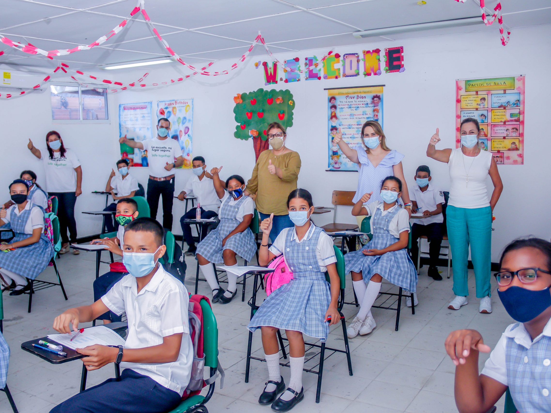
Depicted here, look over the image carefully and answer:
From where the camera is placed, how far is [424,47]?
5.29 metres

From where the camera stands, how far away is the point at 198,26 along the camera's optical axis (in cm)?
444

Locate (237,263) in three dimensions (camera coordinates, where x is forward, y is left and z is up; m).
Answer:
(5.58, 0.43, -0.65)

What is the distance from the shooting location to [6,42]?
3.15m

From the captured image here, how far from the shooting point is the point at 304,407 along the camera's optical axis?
106 inches

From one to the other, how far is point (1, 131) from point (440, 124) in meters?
5.40

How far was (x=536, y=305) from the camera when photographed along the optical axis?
4.48 ft

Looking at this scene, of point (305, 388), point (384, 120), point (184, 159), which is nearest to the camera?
point (305, 388)

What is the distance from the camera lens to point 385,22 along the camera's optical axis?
448cm

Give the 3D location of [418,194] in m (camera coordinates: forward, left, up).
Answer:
(5.29, -1.53, 0.13)

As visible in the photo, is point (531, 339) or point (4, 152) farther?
point (4, 152)

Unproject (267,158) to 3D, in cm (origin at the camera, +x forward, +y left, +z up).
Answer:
(471, 8, 46)

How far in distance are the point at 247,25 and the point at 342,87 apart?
67.2 inches

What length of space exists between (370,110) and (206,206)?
2.30 metres

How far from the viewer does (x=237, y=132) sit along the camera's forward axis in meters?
6.62

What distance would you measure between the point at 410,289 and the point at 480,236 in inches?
31.7

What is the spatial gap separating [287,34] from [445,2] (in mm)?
1643

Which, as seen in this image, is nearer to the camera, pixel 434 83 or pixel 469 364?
pixel 469 364

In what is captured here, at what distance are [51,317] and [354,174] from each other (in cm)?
357

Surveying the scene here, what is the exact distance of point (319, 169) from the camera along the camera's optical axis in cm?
609

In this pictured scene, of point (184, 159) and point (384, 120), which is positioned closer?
point (384, 120)

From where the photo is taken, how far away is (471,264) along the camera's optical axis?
17.9ft

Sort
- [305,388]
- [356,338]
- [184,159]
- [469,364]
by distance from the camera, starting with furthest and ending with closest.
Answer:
[184,159], [356,338], [305,388], [469,364]
